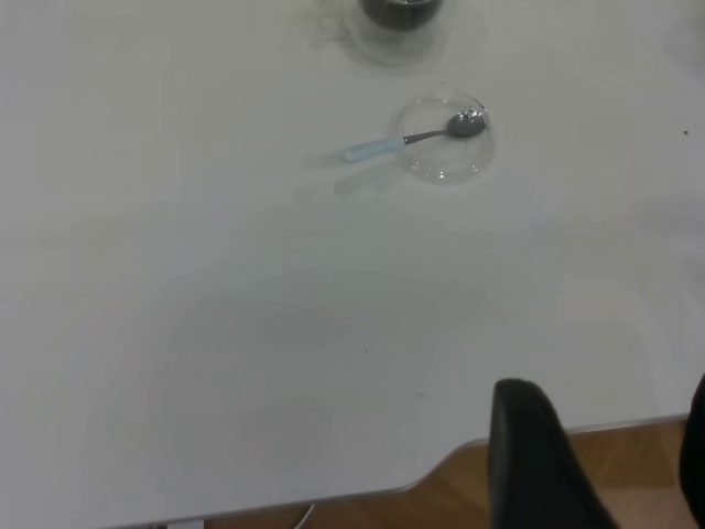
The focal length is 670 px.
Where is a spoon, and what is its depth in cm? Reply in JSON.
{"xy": [466, 123], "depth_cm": 57.4}
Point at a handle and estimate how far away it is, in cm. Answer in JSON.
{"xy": [366, 151], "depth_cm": 55.6}
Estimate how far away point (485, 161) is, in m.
0.562
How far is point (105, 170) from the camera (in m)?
0.536
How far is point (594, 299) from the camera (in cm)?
51.2
